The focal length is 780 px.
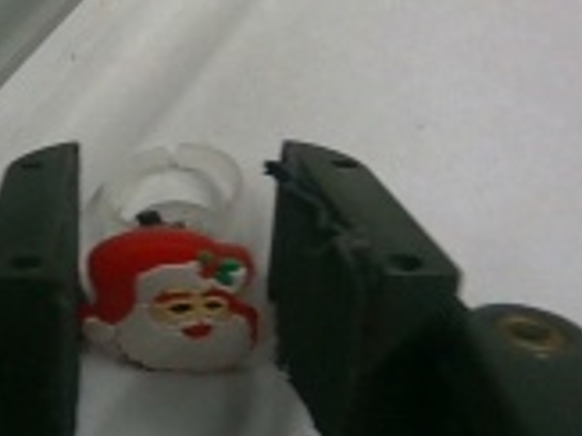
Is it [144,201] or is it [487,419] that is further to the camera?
[144,201]

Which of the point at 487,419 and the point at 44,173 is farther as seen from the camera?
the point at 44,173

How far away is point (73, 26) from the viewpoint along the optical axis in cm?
12.8

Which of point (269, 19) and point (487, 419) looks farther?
point (269, 19)

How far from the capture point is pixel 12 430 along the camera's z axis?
0.221ft

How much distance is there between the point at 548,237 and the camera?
0.411 ft

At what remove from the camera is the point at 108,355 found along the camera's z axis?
10.6 cm

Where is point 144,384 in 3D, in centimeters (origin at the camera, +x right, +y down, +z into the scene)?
(-2.0, 2.3, 10.5)

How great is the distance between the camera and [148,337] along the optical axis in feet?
0.317

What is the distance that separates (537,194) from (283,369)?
49mm

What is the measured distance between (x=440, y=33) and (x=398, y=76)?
0.012 meters

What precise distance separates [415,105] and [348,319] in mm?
66

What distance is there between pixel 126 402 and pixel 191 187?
33 mm

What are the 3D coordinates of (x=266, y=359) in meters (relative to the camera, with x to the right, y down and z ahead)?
(-0.004, 0.019, 0.110)

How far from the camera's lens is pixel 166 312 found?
9.2cm

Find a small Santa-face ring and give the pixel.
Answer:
[173, 298]

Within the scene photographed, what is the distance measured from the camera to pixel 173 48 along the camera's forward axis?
12.9 centimetres

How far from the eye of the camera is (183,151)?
0.393 feet
